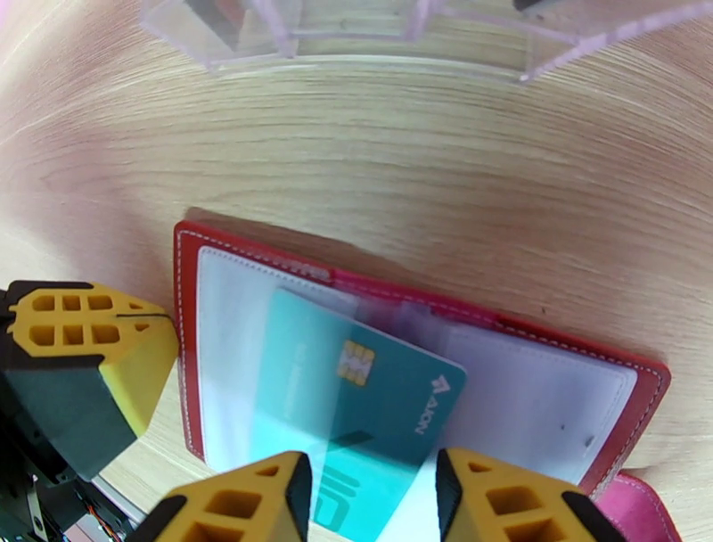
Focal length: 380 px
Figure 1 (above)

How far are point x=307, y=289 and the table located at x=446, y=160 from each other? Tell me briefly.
Around 0.047 metres.
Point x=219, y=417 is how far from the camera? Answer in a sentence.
I'd estimate 0.121 metres.
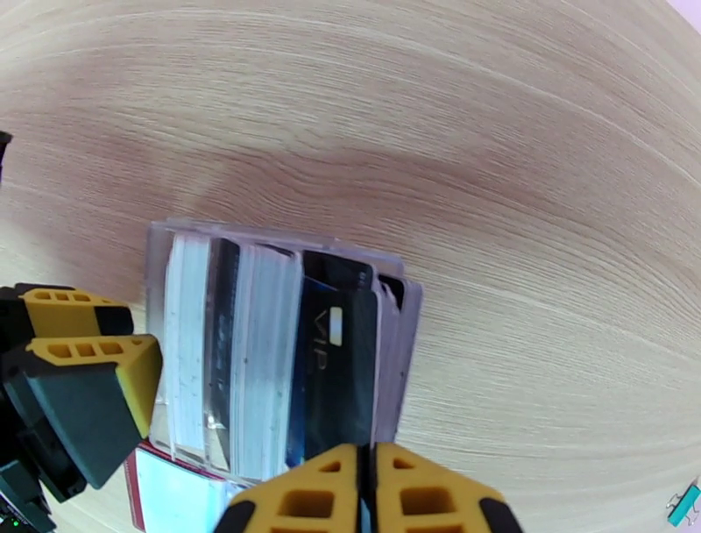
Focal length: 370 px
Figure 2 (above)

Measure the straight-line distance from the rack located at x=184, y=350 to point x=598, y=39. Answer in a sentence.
They're about 0.295 metres apart.
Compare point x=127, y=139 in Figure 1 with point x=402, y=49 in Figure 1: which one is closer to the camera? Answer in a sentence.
Point x=402, y=49 in Figure 1 sits closer.
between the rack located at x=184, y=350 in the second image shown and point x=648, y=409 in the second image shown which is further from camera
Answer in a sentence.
Point x=648, y=409 in the second image shown is the farther one.
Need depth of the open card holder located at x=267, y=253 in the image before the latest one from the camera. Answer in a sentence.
I'd estimate 0.101 metres.
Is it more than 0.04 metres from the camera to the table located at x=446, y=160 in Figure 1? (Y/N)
Y
